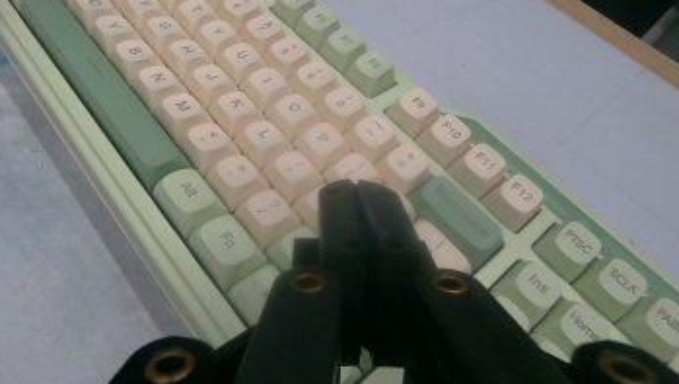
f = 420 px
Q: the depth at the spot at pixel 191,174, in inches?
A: 5.8 inches.
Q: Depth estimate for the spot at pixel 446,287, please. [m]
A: 0.072 meters.
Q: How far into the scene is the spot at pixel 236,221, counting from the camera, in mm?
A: 143 millimeters.
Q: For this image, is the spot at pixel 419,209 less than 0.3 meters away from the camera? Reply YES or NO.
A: YES.
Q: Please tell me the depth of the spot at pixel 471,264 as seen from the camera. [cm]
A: 15.4 centimeters.
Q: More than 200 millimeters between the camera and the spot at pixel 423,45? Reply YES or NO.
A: YES.
